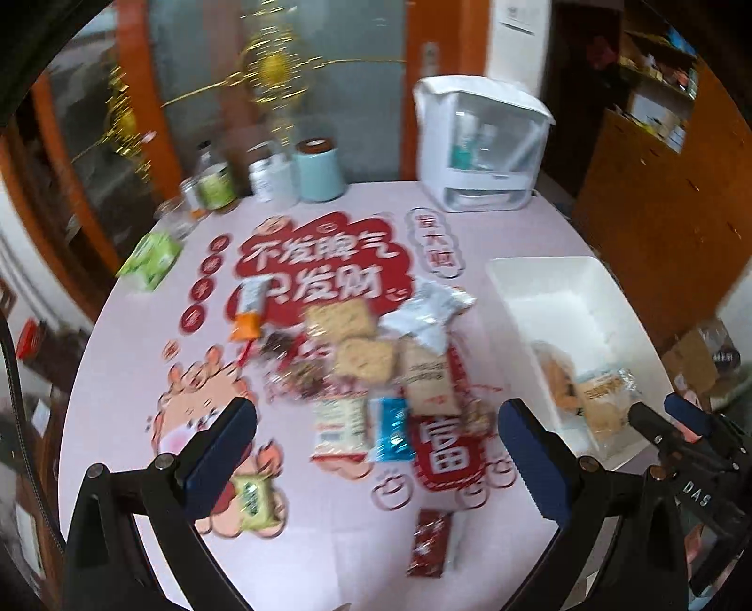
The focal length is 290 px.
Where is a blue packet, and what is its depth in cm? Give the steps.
Pixel: (393, 428)
Edges: (375, 430), (407, 430)
Apparent span = 407 - 375 = 32 px
Actual span ≈ 3.6 cm
Depth = focal length * actual span / apparent span = 290 * 3.6 / 32 = 32.6 cm
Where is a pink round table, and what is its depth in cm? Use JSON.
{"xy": [141, 376], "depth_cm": 35.8}
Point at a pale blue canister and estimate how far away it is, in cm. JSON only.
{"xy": [320, 169], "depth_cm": 56.2}
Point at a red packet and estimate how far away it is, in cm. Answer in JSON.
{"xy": [428, 541], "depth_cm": 24.0}
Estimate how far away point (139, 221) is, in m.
0.700
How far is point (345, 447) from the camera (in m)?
0.302
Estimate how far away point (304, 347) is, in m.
0.399
